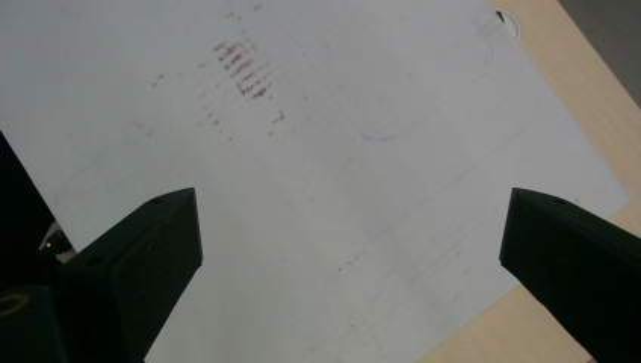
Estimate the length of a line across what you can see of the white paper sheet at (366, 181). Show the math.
Actual size: about 60.6 cm
Edge pixels: (35, 181), (616, 181)
Apparent size = 616 - 35 = 581 px
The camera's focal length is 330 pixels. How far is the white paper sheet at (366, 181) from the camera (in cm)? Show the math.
Distance from the camera = focal length * actual size / apparent size = 330 * 60.6 / 581 = 34.4 cm
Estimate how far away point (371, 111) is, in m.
0.346
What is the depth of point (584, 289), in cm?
7.1
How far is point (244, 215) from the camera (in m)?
0.332
